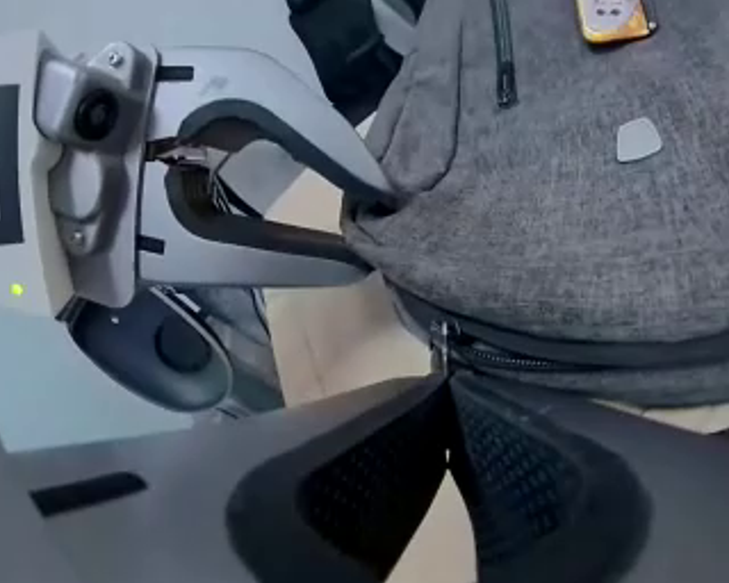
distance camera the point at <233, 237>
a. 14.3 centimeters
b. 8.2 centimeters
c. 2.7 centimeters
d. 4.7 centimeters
a.
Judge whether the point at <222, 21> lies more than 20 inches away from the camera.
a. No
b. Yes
b.
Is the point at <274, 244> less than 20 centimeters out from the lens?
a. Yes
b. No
a.
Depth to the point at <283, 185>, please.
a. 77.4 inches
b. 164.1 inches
a.
